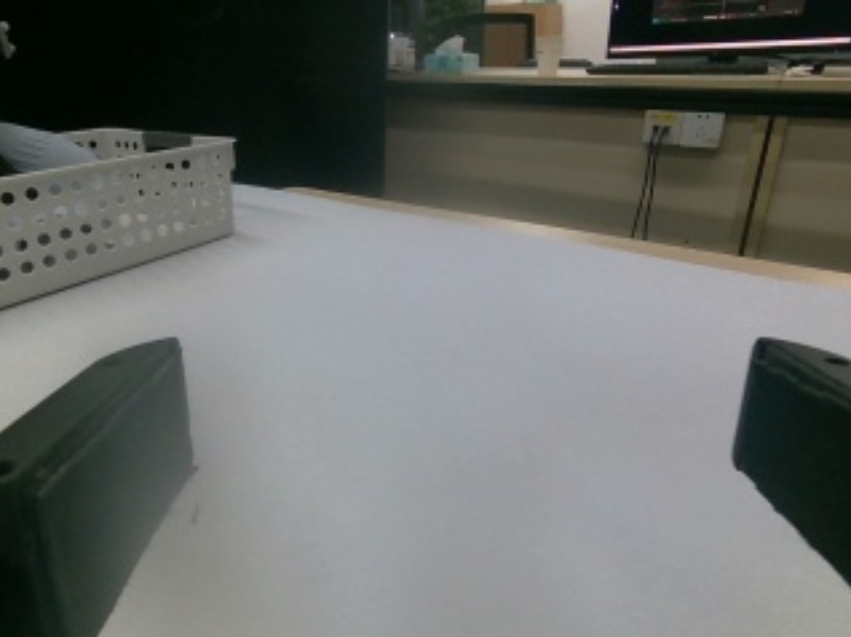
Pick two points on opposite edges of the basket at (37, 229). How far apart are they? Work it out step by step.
True span ≈ 7.8 cm
Edges: (20, 174), (55, 286)
Span in pixels = √((55 − 20)² + (286 − 174)²) = 117 px
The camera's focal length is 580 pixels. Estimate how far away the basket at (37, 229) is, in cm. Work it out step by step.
Distance = focal length × true span / span in pixels = 580 × 7.8 / 117 = 38.7 cm
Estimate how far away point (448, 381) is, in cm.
28.8
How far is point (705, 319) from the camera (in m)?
0.344
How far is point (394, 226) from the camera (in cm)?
53.8
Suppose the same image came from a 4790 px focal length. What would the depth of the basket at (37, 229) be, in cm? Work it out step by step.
Distance = focal length × true span / span in pixels = 4790 × 7.8 / 117 = 319.3 cm
